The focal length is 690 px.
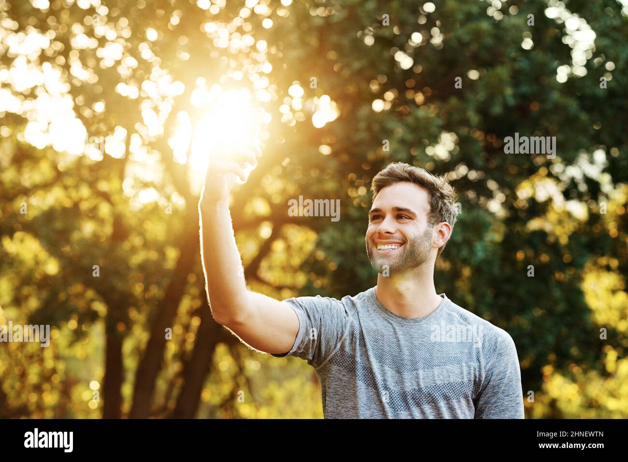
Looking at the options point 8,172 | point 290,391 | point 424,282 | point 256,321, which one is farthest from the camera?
point 290,391

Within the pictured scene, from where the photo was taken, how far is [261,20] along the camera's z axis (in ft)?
31.2

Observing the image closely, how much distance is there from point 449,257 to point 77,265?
5.51 metres

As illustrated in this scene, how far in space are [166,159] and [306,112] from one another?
2.78 metres

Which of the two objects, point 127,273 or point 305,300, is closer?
point 305,300

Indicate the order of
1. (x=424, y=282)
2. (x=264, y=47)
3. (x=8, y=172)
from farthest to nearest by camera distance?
(x=8, y=172) → (x=264, y=47) → (x=424, y=282)

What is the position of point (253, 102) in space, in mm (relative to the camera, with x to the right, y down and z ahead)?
(-811, -1739, 9242)

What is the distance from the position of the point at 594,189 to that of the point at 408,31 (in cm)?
402

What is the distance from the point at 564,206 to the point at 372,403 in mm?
9405

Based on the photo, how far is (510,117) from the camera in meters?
10.1

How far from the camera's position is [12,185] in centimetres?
1138

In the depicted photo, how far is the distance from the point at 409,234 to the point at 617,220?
9764 millimetres

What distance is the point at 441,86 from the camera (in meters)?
9.88

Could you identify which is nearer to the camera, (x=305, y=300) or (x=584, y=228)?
(x=305, y=300)

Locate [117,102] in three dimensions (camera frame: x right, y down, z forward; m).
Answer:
(-2.69, -1.76, 9.38)

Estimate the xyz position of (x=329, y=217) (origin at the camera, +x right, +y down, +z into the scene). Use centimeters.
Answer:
(21, -18, 935)

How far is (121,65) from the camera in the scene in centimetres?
987

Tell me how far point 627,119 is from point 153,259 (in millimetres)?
7987

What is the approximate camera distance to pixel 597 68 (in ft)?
33.1

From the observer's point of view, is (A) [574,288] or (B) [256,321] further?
(A) [574,288]

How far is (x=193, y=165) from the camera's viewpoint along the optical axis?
1141 cm

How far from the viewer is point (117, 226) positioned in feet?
39.9

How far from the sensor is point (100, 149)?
10.9 m
